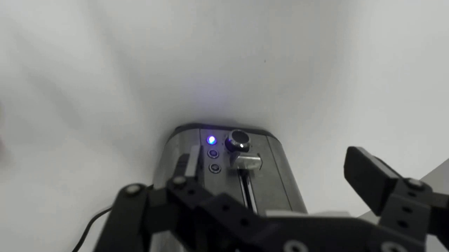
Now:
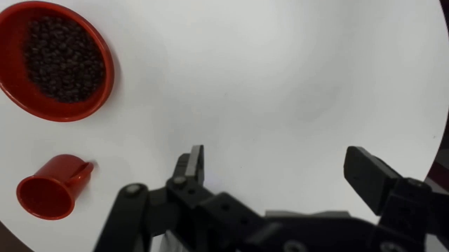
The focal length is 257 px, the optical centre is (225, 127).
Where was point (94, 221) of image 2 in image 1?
[30, 186]
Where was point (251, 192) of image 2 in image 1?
[276, 102]
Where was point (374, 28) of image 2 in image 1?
out of view
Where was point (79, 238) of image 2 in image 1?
[18, 213]
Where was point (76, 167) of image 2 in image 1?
out of view
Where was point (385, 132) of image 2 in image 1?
out of view
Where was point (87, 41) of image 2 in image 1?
out of view
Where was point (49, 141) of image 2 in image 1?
out of view
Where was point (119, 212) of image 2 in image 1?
on the gripper
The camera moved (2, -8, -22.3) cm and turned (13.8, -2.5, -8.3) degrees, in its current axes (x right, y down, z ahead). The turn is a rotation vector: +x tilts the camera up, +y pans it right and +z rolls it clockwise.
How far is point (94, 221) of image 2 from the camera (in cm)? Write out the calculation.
In image 1: (30, 186)
Lens distortion: small
Without the rotation = (30, 186) rotated by (-13.8, 2.5, 8.3) degrees = (22, 222)
Parallax in x = 22 - 94 = -72 px
Pixels from centre = 22 - 225 = -203 px
Depth = (focal length * move right - pixels from centre * move ahead) / parallax = (257 * 2 - (-203) * (-22.3)) / (-72) = (514 - 4526.9) / (-72) = -4012.9 / (-72) = 55.7 cm
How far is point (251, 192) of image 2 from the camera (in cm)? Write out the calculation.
In image 1: (276, 102)
Lens distortion: small
Without the rotation = (276, 102) rotated by (-13.8, 2.5, 8.3) degrees = (287, 173)
Parallax in x = 287 - 251 = 36 px
Pixels from centre = 287 - 225 = 62 px
Depth = (focal length * move right - pixels from centre * move ahead) / parallax = (257 * 2 - 62 * (-22.3)) / 36 = (514 - (-1382.6)) / 36 = 1896.6 / 36 = 52.7 cm
